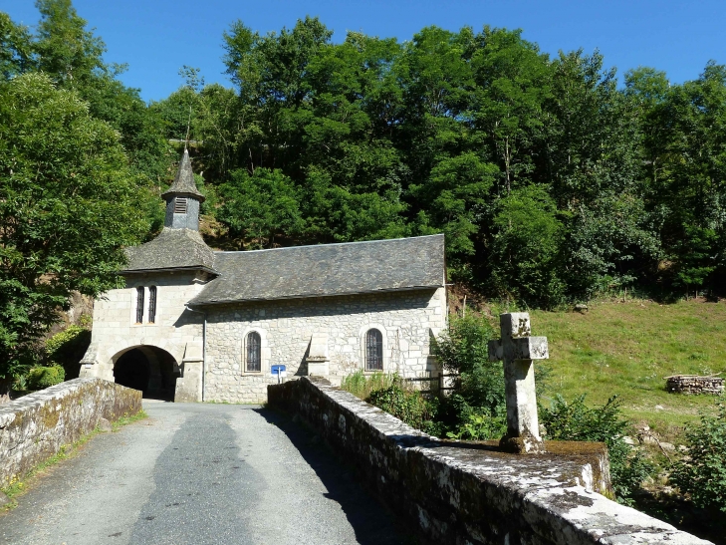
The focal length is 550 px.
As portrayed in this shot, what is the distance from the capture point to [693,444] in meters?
8.29

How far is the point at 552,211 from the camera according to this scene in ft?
97.6

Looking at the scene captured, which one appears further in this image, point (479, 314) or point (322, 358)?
point (479, 314)

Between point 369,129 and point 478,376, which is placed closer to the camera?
point 478,376

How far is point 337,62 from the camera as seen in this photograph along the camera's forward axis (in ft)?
117

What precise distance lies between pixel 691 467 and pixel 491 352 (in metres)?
6.06

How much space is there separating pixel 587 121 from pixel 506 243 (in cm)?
913

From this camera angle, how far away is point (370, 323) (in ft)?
62.2

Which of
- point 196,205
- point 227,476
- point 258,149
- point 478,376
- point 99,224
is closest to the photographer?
point 227,476

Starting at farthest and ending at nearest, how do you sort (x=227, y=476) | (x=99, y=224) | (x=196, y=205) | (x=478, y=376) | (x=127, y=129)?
(x=127, y=129), (x=196, y=205), (x=99, y=224), (x=478, y=376), (x=227, y=476)

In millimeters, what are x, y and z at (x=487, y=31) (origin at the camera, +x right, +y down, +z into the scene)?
(8585, -16622, 37883)

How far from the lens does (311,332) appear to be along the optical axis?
19.5 metres

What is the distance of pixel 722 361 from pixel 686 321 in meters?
5.18

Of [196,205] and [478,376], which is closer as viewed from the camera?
[478,376]

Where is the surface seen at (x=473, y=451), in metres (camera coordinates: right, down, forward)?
(0.90, 1.45, 4.45)

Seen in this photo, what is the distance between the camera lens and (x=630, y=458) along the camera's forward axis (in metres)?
9.27

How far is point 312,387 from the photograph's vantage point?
1059cm

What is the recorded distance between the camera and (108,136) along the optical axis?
708 inches

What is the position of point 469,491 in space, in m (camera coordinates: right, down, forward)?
(0.71, 1.46, 3.67)

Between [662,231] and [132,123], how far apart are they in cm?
3332

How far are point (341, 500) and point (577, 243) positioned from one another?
85.9ft

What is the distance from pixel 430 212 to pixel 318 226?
648 centimetres

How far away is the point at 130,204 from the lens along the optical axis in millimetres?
17681
